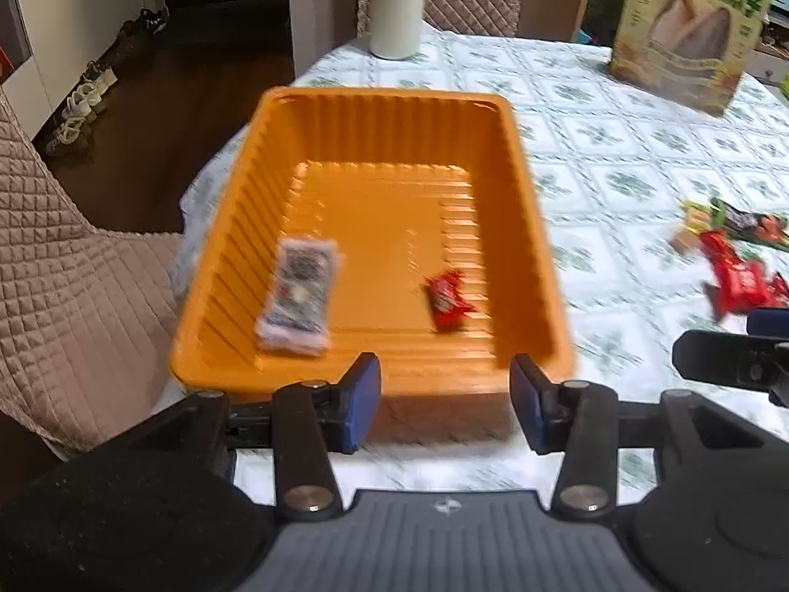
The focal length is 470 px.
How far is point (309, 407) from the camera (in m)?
0.09
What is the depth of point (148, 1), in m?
2.22
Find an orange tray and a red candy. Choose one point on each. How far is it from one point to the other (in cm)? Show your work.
Orange tray: at (359, 153), depth ≈ 40.9 cm
Red candy: at (450, 301), depth ≈ 30.7 cm
Difference across the image ≈ 14.4 cm
Depth difference = 40.9 − 30.7 = 10.2 cm
Total distance = √(difference across the image² + depth difference²) = √(14.4² + 10.2²) = 17.6 cm
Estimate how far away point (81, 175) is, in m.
1.42
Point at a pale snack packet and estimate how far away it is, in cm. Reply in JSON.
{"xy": [300, 296], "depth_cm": 29.4}
